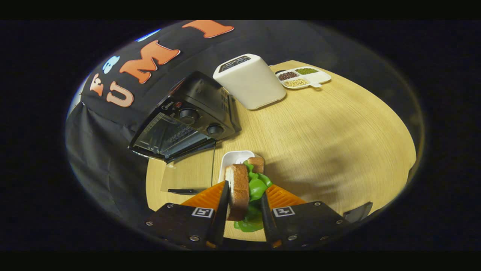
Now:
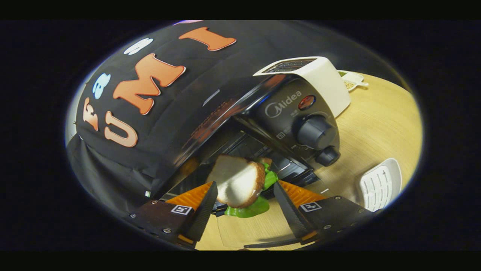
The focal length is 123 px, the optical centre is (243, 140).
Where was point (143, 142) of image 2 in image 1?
[137, 103]
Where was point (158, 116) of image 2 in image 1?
[153, 84]
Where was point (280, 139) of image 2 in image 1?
[177, 123]
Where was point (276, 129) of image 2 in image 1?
[174, 119]
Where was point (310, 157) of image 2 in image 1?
[202, 134]
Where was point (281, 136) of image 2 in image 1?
[177, 121]
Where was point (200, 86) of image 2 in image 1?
[190, 64]
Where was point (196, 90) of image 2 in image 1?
[185, 66]
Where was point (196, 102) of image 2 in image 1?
[184, 76]
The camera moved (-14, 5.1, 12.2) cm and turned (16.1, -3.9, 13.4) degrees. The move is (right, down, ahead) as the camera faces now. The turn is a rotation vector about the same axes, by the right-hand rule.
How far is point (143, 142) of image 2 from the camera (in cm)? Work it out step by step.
In image 1: (137, 103)
Lens distortion: too large to triangulate
Estimated depth ≈ 62.3 cm
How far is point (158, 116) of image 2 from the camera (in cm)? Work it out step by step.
In image 1: (153, 84)
Lens distortion: too large to triangulate
Estimated depth ≈ 55.0 cm
